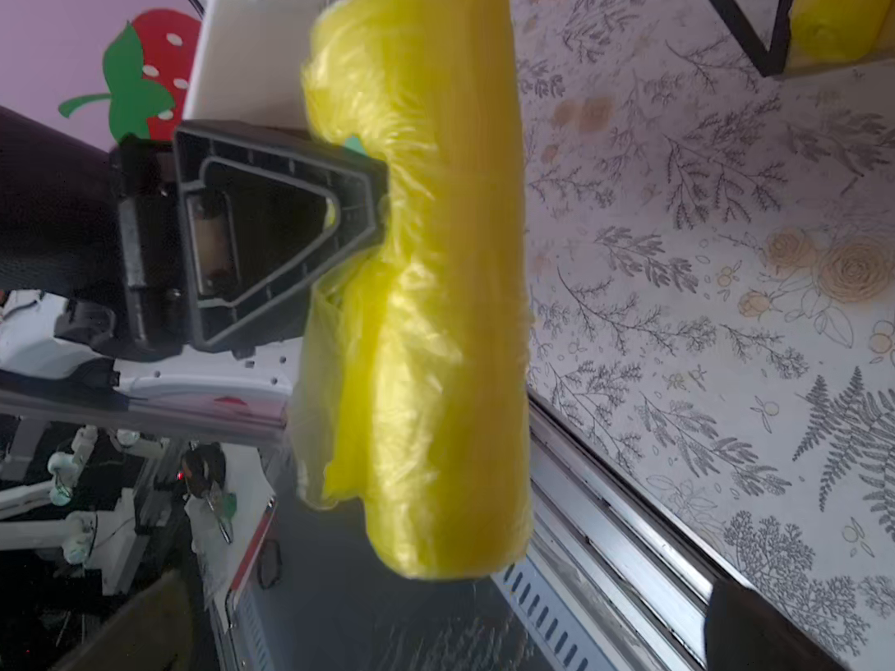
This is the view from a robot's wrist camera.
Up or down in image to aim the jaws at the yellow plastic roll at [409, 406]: up
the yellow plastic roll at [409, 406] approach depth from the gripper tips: 43 mm
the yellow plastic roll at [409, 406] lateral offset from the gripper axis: left: 8 mm
